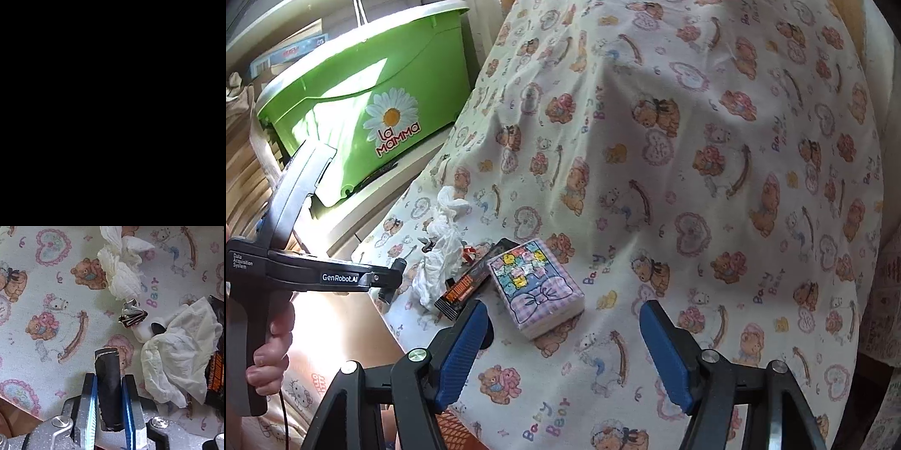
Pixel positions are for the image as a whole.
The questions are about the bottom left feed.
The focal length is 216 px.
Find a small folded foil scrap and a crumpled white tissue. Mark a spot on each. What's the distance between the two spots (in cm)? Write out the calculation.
Small folded foil scrap: at (132, 315), depth: about 15.4 cm
Crumpled white tissue: at (178, 358), depth: about 13.9 cm
Gap across the image: about 4.1 cm
Depth gap = 15.4 - 13.9 = 1.5 cm
Distance = sqrt(gap across the image^2 + depth gap^2) = sqrt(4.1^2 + 1.5^2) = 4.4 cm
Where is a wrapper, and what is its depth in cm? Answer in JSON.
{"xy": [108, 389], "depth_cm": 11.8}
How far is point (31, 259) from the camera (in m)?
0.170
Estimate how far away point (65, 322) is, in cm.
16.1
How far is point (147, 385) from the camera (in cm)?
14.3
